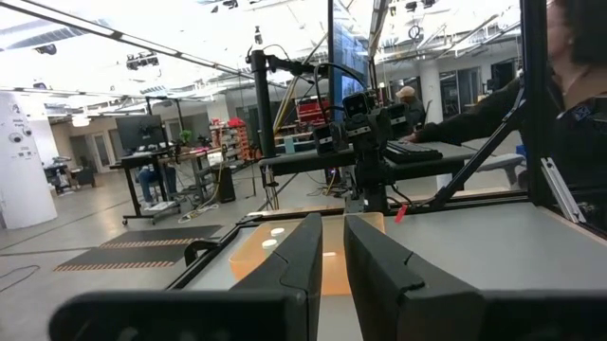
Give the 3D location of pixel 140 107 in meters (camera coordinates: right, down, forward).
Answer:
(-2.502, -0.997, 4.617)

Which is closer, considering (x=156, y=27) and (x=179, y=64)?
(x=156, y=27)

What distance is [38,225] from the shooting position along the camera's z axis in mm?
3839

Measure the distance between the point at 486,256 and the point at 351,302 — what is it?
191 mm

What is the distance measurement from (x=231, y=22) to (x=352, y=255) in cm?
450.3

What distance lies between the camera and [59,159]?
453.0 cm

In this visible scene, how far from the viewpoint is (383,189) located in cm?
62.9

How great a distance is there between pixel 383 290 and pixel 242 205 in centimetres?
330.7

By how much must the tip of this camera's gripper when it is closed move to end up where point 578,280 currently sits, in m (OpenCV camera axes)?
(0.285, 0.098, 0.220)

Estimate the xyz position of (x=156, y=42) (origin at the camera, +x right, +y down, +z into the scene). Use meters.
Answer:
(-1.944, -1.700, 3.942)

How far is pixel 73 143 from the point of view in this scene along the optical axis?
4629 millimetres

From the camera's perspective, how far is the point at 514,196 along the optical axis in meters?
0.574

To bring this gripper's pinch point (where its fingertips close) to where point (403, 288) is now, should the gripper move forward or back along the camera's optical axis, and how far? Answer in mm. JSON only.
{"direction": "back", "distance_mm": 50}

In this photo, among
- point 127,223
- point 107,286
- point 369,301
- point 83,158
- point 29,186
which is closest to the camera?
point 369,301

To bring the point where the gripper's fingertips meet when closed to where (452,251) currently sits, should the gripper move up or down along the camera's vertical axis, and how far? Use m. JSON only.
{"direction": "down", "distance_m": 0.090}

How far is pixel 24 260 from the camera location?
2926mm

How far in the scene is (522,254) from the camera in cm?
38.9

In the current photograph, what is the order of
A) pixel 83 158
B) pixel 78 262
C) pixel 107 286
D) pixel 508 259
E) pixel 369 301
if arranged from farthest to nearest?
1. pixel 83 158
2. pixel 78 262
3. pixel 107 286
4. pixel 508 259
5. pixel 369 301

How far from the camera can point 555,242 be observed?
0.400m

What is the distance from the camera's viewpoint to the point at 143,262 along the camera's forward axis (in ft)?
8.045

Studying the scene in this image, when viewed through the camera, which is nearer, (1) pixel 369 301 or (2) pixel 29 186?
(1) pixel 369 301

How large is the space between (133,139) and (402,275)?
13.056ft

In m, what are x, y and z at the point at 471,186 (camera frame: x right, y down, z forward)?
(0.351, 0.027, 0.649)

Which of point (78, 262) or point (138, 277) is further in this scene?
point (78, 262)

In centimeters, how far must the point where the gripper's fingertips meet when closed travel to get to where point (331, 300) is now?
30.3

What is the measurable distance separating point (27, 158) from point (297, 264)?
16.710 ft

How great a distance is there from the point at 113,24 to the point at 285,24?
2.093m
